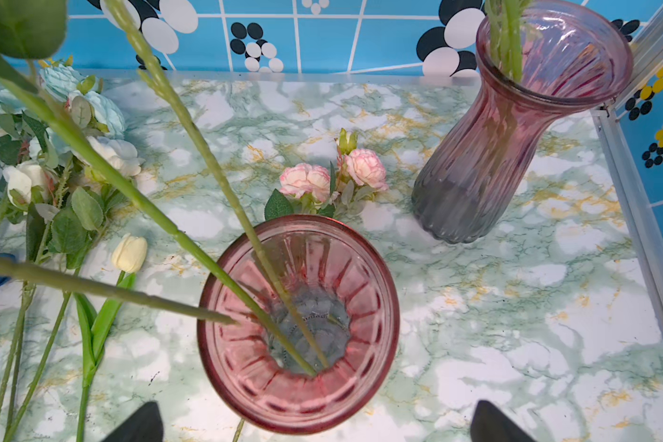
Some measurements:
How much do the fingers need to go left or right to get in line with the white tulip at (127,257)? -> 21.9 cm left
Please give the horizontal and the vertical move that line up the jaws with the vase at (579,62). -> 19.3 cm right; 9.2 cm up
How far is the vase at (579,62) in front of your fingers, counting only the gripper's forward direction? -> 19.6 cm
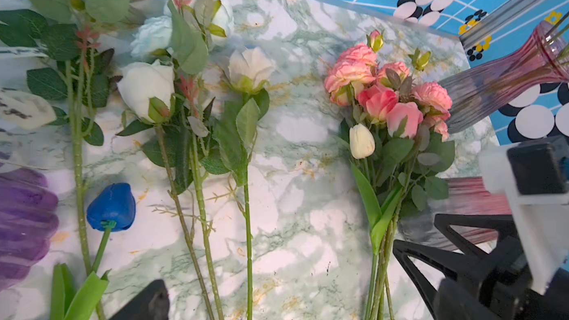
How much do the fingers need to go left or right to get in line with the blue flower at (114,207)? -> 16.5 cm left
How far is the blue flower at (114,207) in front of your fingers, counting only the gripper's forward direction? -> 13.2 cm
